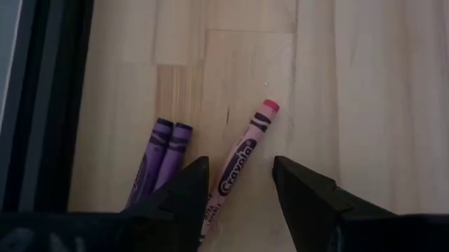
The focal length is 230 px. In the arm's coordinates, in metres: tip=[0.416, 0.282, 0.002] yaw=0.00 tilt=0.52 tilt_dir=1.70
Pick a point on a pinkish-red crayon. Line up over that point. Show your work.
Pinkish-red crayon: at (242, 157)
Where the gripper would land: (247, 167)
Gap right in the picture ≈ -0.002 m
Gap up in the picture ≈ 0.004 m
Picture right, in the arm's axes = (cos(yaw), sin(yaw)) = (cos(0.00), sin(0.00)) = (1.000, 0.000)
Picture up, in the arm's axes = (-sin(yaw), cos(yaw)) = (0.000, 1.000)
Move = gap right * picture right + gap up * picture up = -0.002 * (1.000, 0.000) + 0.004 * (0.000, 1.000) = (-0.002, 0.004) m
New position = tip + move = (0.416, 0.282) + (-0.002, 0.004) = (0.414, 0.286) m
Length of the move = sqrt((-0.002)^2 + 0.004^2) = 0.004 m
Lined up to begin with (within 0.02 m)? 0.004 < 0.02, so yes
